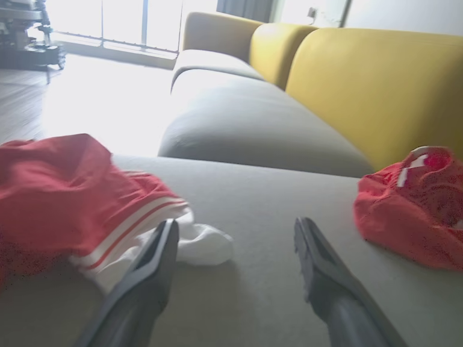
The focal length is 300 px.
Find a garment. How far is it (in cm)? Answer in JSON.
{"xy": [420, 217], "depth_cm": 33.1}
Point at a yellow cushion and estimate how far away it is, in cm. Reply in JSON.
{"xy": [410, 90], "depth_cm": 72.6}
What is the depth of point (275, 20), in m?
2.792
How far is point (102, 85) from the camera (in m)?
2.205
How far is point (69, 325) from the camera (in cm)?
21.5
